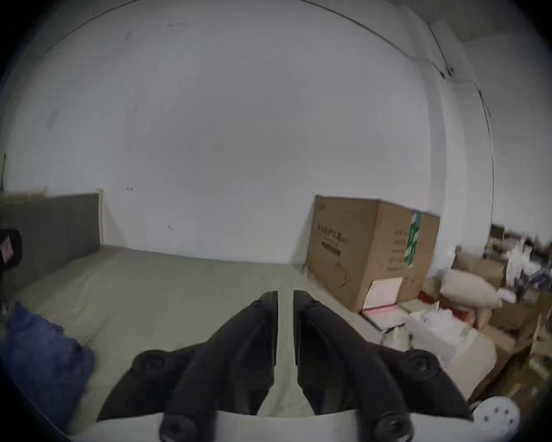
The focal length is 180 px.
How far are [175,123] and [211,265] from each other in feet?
3.002

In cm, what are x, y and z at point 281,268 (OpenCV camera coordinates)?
(3.5, 30.1, 109.1)

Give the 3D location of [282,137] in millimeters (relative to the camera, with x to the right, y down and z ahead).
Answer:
(37, -536, 1057)

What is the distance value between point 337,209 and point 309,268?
0.460 m

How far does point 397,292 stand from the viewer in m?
0.689

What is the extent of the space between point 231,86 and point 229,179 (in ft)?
2.083

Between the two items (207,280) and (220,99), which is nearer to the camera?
(207,280)

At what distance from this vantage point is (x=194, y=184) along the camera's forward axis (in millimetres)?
999

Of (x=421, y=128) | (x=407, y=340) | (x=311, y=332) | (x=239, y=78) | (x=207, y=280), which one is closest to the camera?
(x=311, y=332)

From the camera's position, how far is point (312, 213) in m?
1.184

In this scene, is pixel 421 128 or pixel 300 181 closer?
pixel 300 181

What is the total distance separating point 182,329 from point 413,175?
199.4cm

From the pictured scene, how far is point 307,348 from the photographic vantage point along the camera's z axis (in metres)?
0.072

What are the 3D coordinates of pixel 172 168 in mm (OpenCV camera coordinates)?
(-645, -322, 952)

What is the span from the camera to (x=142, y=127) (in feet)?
2.797

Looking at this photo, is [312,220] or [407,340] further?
[312,220]

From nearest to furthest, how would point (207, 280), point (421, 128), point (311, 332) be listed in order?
point (311, 332)
point (207, 280)
point (421, 128)

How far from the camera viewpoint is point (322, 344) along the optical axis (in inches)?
2.42

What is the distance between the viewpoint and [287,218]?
1154mm

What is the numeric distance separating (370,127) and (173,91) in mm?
1479

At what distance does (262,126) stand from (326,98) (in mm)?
535

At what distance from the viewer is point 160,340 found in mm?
362

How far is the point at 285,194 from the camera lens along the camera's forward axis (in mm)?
1126
